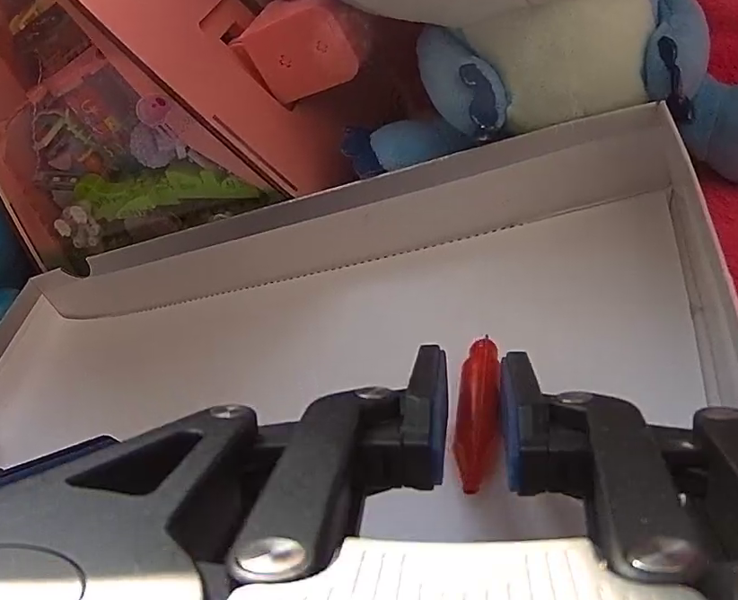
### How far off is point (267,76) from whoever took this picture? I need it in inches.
9.4 inches

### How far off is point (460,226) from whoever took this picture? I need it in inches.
8.5 inches

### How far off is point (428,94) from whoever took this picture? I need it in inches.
8.3 inches

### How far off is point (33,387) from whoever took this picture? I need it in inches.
11.2 inches

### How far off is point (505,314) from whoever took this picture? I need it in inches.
7.5 inches

